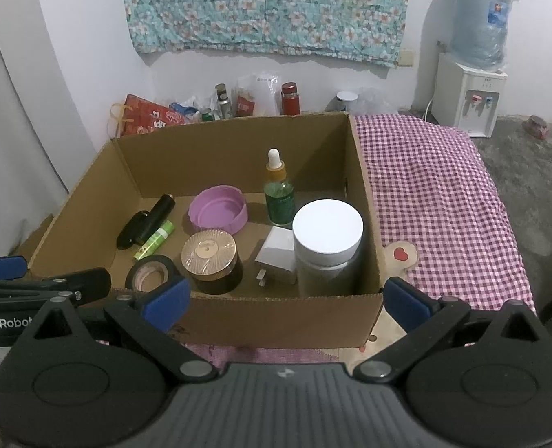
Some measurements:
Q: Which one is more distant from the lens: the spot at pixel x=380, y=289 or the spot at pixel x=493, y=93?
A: spot at pixel x=493, y=93
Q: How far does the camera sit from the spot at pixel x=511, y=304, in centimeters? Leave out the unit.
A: 7.1
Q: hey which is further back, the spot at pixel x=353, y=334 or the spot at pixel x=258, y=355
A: spot at pixel x=258, y=355
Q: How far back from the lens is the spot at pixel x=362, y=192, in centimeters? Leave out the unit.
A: 25.7
